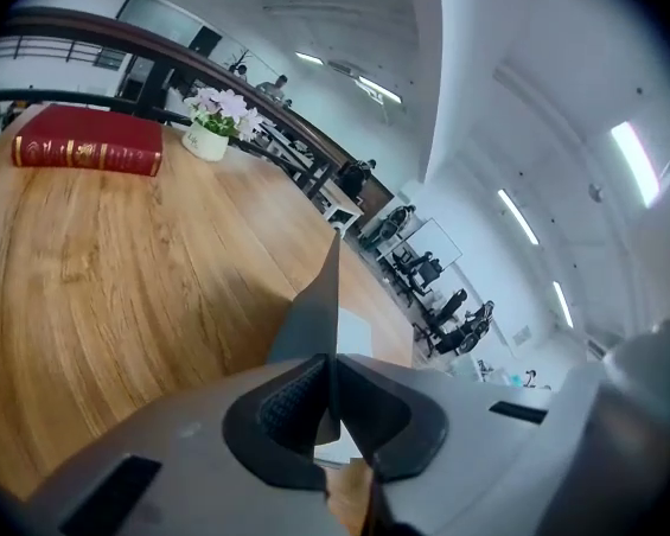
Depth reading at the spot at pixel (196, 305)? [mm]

176

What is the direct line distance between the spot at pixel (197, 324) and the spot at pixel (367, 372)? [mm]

189

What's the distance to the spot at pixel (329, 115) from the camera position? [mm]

4239

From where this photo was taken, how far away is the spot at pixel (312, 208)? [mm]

748

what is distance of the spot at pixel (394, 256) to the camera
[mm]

4230

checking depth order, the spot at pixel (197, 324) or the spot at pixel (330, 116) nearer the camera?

spot at pixel (197, 324)

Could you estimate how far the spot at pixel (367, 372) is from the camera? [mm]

80

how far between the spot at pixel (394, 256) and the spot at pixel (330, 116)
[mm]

4348

